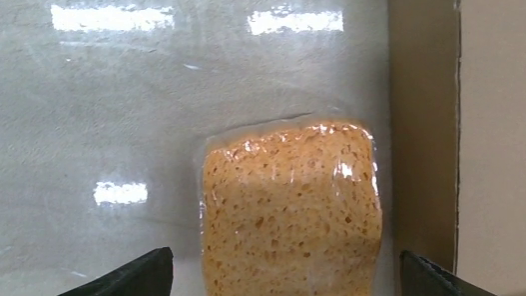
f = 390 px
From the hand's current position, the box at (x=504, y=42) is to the right.
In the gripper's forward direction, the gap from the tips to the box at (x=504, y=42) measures 8.5 centimetres.
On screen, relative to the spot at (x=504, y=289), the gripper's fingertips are higher.
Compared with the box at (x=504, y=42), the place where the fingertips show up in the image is lower.
